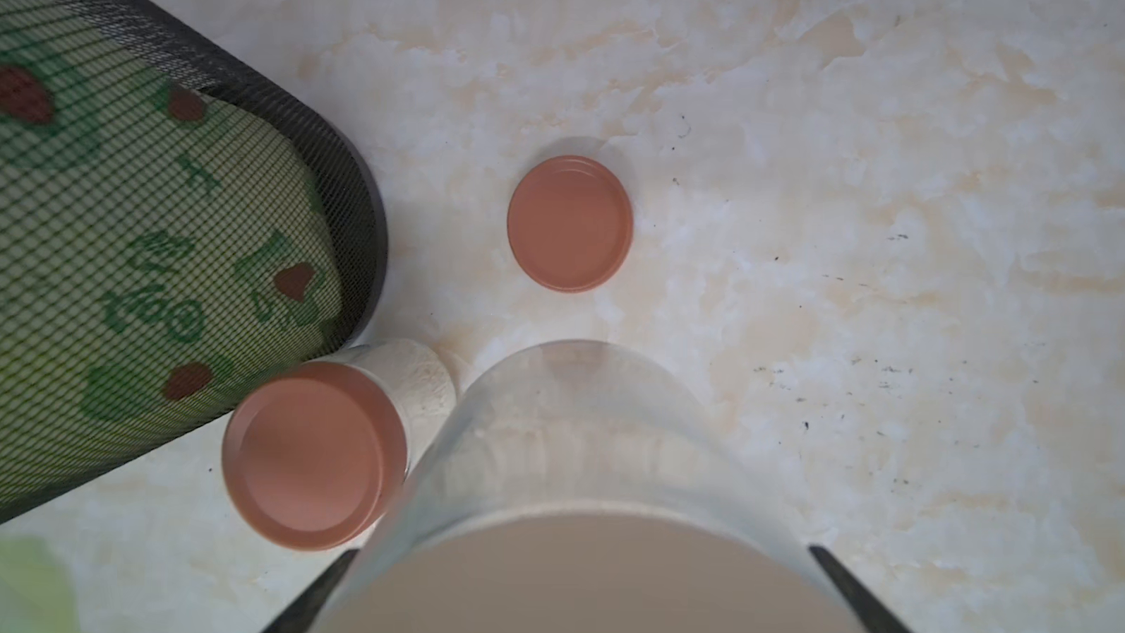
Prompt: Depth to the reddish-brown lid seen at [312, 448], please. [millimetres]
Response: It's roughly 222 millimetres from the lens.

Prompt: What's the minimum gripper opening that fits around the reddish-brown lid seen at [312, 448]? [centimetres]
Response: About 8.5 centimetres.

